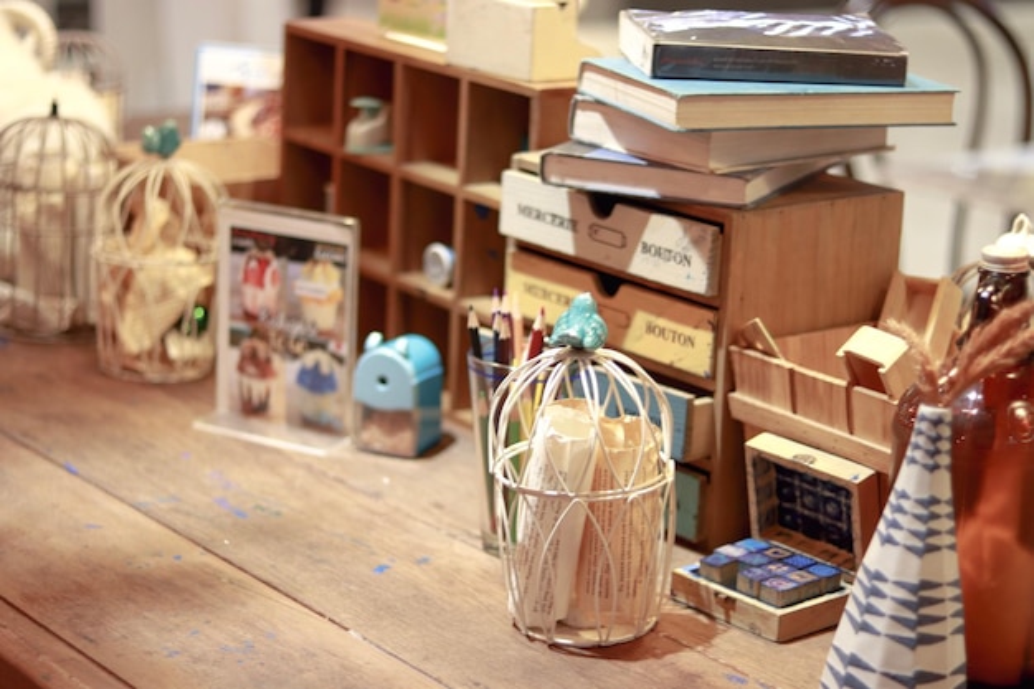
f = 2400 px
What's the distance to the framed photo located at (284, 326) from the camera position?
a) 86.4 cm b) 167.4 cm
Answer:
b) 167.4 cm
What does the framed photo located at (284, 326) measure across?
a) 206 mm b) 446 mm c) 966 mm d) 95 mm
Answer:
d) 95 mm
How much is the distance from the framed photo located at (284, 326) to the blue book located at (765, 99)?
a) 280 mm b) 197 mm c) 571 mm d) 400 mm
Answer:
d) 400 mm
